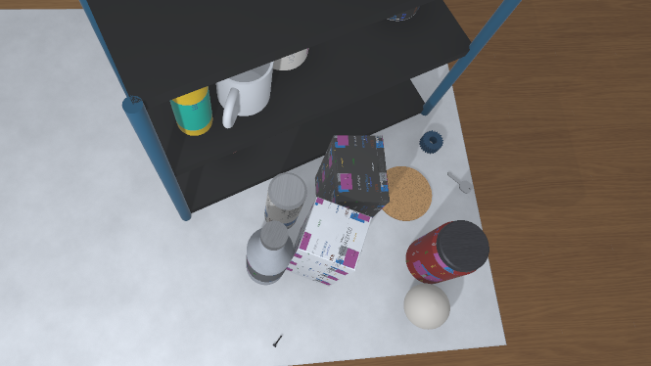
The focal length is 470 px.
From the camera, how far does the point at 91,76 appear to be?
30.27 inches

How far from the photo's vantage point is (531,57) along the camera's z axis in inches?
72.20

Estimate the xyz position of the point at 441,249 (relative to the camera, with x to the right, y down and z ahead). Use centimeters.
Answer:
(15.3, 8.8, 63.0)

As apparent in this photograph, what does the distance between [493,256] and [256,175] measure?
3.502 feet

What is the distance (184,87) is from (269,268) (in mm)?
264

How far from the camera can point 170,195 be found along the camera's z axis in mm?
589

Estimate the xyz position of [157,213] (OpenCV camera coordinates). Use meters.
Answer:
(-0.265, 0.048, 0.715)

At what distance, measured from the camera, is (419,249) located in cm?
69.7

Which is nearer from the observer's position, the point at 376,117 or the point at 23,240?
the point at 23,240

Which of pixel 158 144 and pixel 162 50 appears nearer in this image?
pixel 162 50

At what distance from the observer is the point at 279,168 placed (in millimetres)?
756

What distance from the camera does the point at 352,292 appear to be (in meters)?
0.728

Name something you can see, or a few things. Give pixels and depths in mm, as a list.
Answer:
- gear (433, 139): 826 mm
- box (354, 173): 603 mm
- coaster (407, 194): 791 mm
- bottle (269, 252): 529 mm

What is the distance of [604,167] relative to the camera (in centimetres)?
172.8

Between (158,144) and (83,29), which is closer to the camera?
(158,144)

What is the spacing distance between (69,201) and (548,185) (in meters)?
1.516

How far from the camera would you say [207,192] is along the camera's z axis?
2.374 feet

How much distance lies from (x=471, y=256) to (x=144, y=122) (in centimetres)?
44.8
